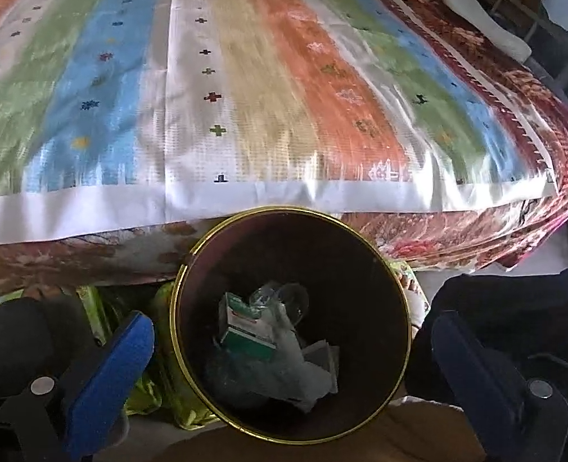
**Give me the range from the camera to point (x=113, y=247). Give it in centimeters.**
33.7

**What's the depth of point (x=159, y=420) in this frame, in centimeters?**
64.6

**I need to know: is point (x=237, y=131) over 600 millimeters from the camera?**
no

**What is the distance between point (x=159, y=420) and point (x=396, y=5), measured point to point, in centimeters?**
126.9

